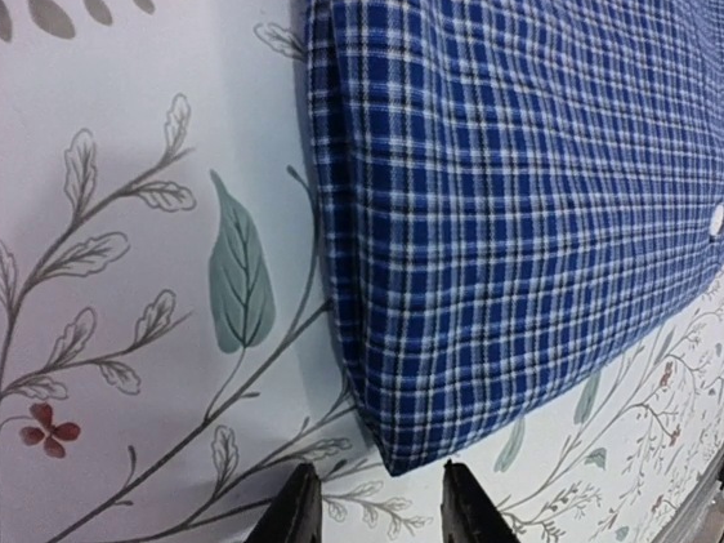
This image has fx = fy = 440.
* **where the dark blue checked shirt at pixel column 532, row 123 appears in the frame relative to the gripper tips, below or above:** above
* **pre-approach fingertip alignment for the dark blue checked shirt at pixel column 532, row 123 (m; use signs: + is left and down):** (-0.03, -0.07)
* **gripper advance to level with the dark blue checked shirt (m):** 0.03
